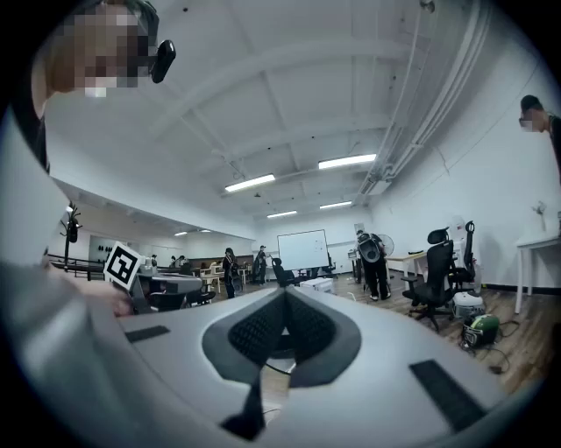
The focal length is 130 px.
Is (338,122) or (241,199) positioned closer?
(338,122)

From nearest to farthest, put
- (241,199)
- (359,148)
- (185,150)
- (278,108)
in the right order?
(278,108) < (185,150) < (359,148) < (241,199)

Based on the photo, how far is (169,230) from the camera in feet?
14.69

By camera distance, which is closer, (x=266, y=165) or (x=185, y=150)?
(x=185, y=150)

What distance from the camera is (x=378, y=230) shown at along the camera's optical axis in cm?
490.3

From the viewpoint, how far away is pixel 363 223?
5.30 meters

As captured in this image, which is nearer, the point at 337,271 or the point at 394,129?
the point at 394,129

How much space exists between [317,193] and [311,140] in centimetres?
254.7

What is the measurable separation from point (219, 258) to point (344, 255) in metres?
5.31

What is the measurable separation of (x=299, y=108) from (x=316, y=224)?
4.25 m

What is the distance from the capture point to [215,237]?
508.7 cm

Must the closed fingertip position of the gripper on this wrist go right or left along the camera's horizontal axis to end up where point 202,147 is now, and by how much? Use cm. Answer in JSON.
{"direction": "left", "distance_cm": 192.6}

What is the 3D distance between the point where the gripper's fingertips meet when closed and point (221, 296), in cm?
489.2

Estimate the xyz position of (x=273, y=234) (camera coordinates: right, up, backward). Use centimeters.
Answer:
(-52.0, -50.2, -559.1)

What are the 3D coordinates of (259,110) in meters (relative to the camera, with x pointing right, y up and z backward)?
(-0.513, 2.191, -2.102)

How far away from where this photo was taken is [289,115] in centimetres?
223.3

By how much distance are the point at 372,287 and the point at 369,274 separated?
29.6 cm

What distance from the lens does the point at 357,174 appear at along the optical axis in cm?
399.0

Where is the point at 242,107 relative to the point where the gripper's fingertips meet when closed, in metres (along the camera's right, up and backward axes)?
(-0.811, 2.258, -1.872)

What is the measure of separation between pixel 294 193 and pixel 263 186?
1.36 metres

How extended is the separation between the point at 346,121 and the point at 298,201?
3.56m

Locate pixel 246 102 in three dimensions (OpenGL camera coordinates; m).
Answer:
(-0.718, 2.237, -1.909)

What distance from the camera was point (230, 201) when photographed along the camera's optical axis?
4.85 meters

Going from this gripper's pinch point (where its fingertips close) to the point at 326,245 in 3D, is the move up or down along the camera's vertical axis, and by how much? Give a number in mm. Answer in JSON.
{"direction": "down", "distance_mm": 516}

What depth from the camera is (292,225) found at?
559.8cm

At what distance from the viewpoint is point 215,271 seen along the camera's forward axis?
397.8 centimetres

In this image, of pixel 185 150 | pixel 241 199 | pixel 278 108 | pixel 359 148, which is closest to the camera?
pixel 278 108
